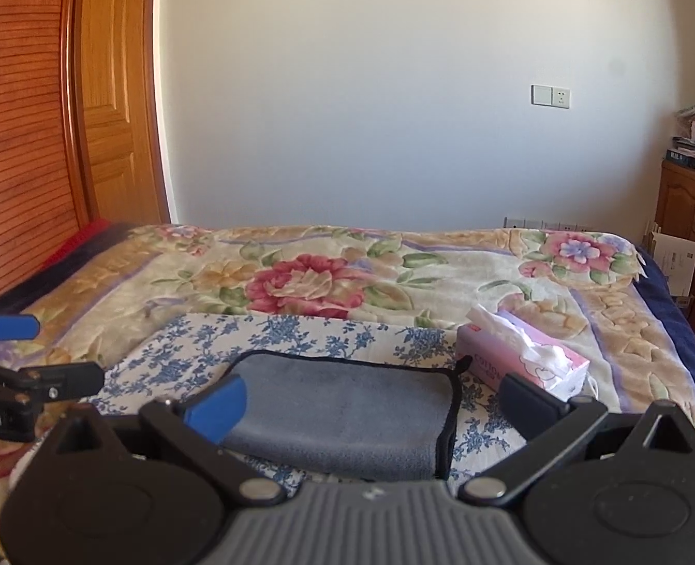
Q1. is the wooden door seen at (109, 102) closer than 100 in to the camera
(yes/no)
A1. yes

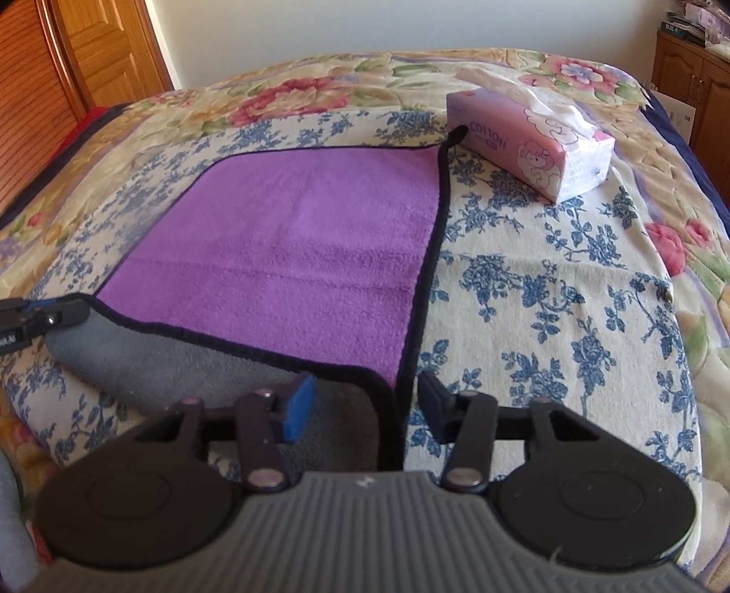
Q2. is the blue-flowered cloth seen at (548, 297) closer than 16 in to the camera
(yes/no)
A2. yes

